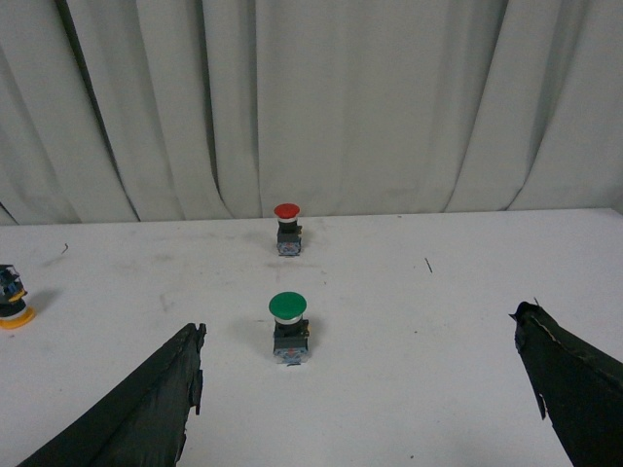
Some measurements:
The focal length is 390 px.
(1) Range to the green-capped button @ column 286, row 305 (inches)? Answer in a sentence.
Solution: The green-capped button @ column 286, row 305 is at a depth of 15.3 in.
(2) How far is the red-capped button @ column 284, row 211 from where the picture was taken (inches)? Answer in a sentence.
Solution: Along the camera's viewing axis, the red-capped button @ column 284, row 211 is 22.5 in out.
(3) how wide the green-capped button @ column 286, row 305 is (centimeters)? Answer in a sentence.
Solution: The true width of the green-capped button @ column 286, row 305 is 3.7 cm.
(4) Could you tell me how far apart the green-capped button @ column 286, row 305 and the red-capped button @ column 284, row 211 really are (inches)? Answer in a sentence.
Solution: distance from the green-capped button @ column 286, row 305 to the red-capped button @ column 284, row 211 is roughly 8.3 in
